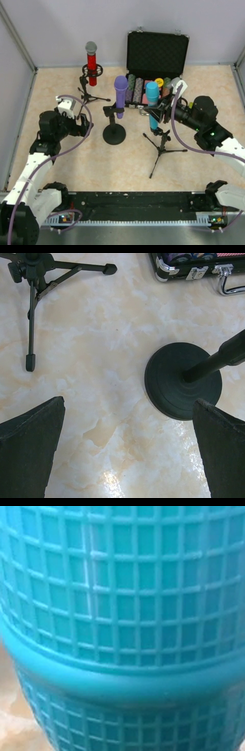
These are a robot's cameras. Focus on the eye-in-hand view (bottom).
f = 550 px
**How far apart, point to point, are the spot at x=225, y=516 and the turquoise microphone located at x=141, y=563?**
11 millimetres

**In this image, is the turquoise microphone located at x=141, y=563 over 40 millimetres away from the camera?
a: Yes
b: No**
a: Yes

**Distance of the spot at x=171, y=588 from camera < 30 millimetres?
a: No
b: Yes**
a: No

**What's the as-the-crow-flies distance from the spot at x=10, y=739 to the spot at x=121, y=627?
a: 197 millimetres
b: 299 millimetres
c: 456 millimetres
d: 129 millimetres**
c: 456 millimetres

